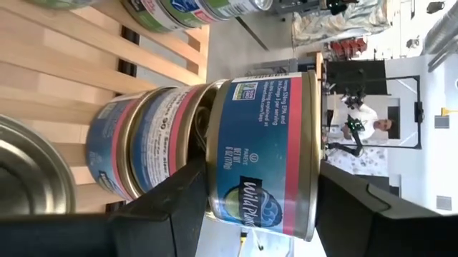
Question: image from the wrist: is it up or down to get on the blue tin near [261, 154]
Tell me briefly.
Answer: Up, as the camera sees it.

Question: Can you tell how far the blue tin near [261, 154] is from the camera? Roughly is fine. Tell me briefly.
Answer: About 9 centimetres from the camera.

